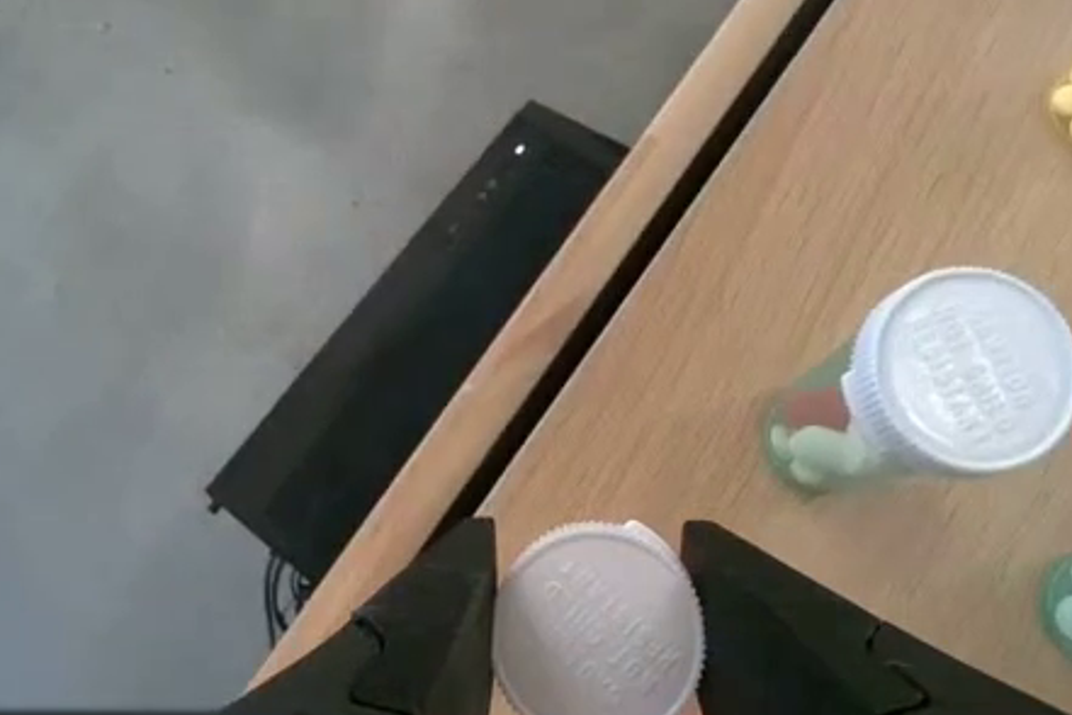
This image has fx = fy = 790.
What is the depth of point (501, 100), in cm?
118.7
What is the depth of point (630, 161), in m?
0.32
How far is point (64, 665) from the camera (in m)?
1.09
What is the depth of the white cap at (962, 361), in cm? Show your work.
Physical size ≈ 2.6 cm
Opposite edges: (962, 268), (962, 475)
Size in pixels = 475 - 268 = 207 px
Distance = focal length * physical size / size in pixels = 790 * 2.6 / 207 = 9.9 cm
